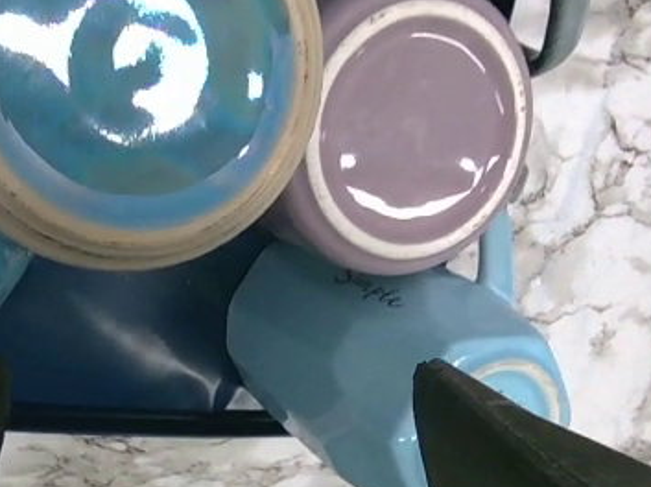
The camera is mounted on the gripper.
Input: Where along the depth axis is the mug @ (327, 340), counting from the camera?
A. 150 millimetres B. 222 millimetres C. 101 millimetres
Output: B. 222 millimetres
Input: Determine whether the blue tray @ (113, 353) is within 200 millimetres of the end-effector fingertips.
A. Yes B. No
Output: A. Yes
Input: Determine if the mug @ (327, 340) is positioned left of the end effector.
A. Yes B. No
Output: B. No
